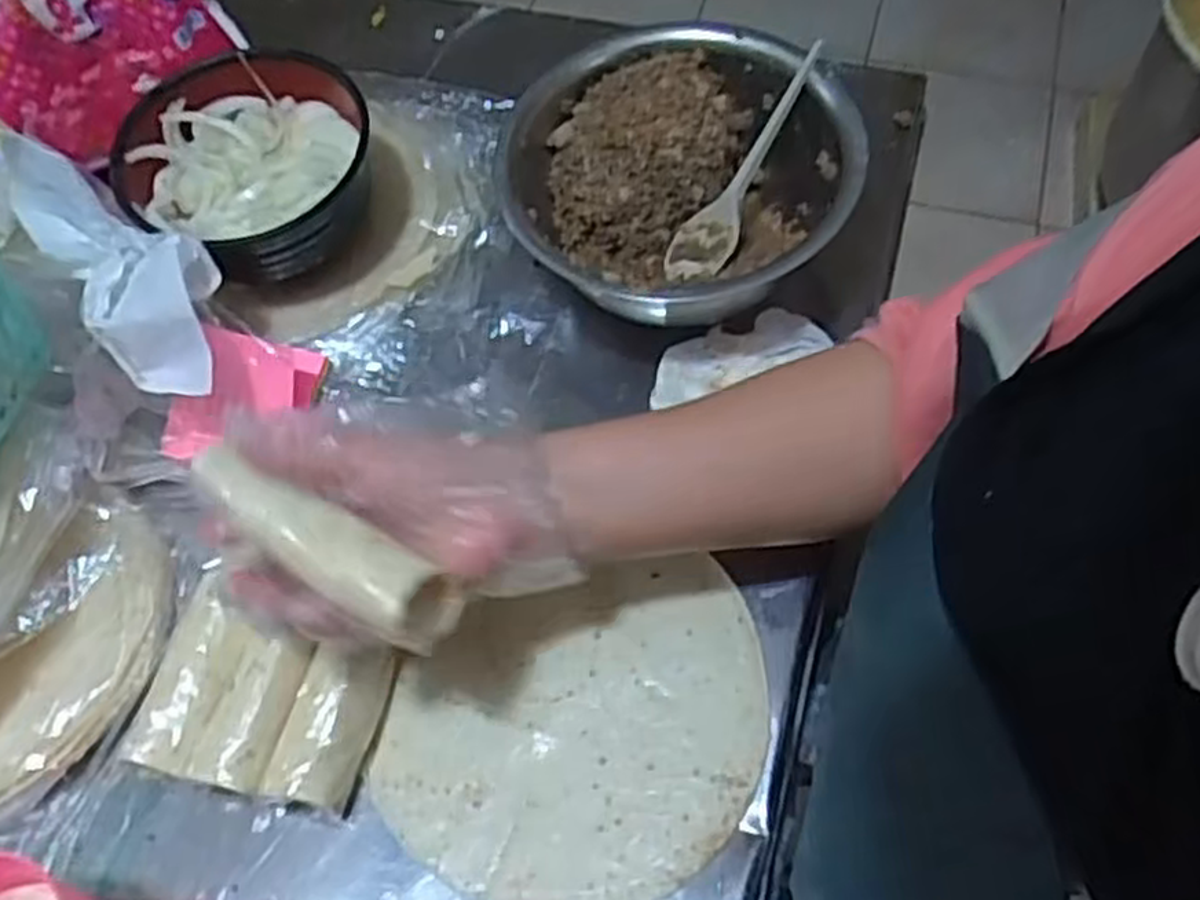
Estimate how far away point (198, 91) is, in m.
0.556
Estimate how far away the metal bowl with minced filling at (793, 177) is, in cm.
57.1
